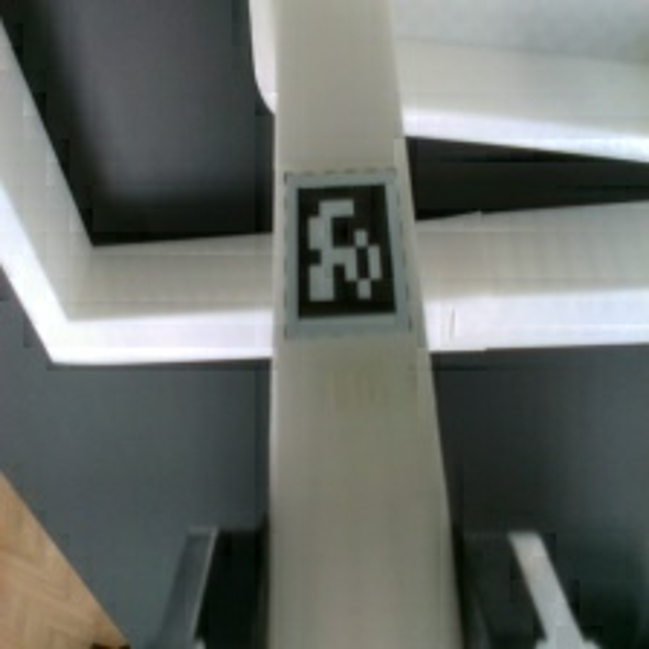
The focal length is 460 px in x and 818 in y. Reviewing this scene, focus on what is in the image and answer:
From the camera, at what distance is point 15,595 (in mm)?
2116

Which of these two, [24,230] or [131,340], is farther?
[131,340]

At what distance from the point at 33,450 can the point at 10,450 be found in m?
0.022

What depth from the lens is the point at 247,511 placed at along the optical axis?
1.204 ft

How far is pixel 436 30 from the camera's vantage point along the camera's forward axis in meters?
0.176

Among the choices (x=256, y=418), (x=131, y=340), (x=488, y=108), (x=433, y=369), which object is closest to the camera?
(x=488, y=108)

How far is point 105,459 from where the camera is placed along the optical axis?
0.350 m

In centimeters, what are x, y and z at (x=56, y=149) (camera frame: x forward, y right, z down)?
(22.2, -13.2, -4.6)

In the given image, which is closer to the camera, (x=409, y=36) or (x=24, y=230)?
(x=409, y=36)

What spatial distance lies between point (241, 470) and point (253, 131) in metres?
0.175

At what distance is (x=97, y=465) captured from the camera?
354 mm

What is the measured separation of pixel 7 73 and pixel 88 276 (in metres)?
0.065

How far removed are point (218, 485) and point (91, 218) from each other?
6.15 inches

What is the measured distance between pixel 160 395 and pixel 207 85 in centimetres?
14.8

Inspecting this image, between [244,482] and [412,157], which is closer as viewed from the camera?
[412,157]

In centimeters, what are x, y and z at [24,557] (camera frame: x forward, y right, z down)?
(216.7, -144.2, 63.5)

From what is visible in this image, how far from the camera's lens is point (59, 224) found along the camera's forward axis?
225 mm

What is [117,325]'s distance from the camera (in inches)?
8.97

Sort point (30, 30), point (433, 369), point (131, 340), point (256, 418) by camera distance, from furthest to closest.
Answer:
point (256, 418)
point (433, 369)
point (131, 340)
point (30, 30)

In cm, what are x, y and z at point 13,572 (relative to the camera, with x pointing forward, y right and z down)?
(214.3, -148.3, 66.8)

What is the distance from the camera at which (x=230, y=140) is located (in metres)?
0.212

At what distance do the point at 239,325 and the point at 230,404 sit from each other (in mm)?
91

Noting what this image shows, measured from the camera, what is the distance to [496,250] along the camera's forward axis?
20.7cm
